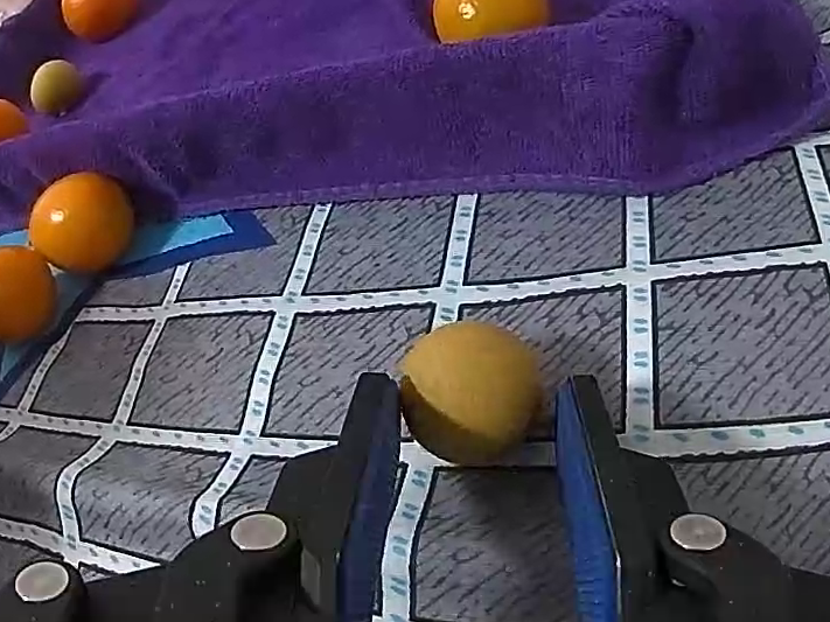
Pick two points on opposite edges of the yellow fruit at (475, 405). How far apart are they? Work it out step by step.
Real span ~ 2.6 cm
Edges: (459, 320), (486, 464)
Span in the image = sqrt((486 - 459)**2 + (464 - 320)**2) = 147 px
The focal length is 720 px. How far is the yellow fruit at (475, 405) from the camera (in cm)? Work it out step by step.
Distance = focal length * real span / span in the image = 720 * 2.6 / 147 = 12.7 cm
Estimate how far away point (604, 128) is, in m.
0.162
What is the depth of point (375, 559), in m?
0.084
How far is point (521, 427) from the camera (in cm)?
11.9
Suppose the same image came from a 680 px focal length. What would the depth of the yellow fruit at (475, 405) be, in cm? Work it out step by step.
Distance = focal length * real span / span in the image = 680 * 2.6 / 147 = 12.0 cm
